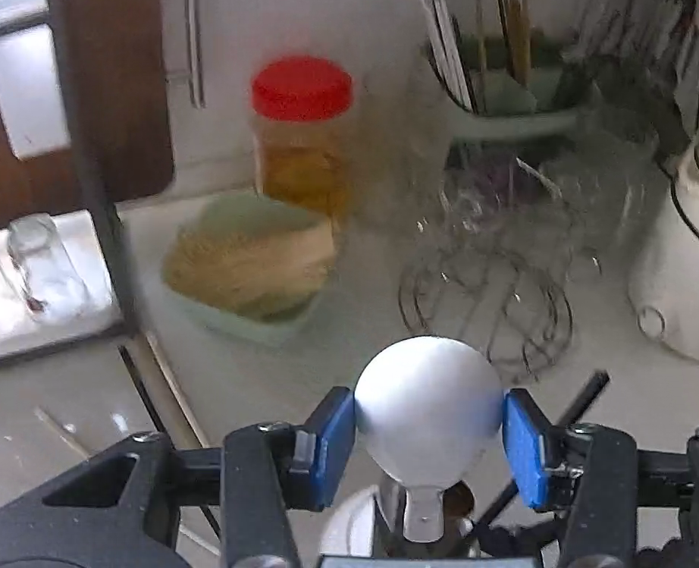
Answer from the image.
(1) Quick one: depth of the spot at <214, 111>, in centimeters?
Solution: about 53.9cm
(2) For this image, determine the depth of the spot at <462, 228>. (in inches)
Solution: about 18.1in
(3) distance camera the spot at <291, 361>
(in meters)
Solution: about 0.480m
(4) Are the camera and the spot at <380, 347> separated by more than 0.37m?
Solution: yes
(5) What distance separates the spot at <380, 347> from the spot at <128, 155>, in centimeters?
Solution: about 27.6cm
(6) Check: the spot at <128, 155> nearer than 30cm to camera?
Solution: no
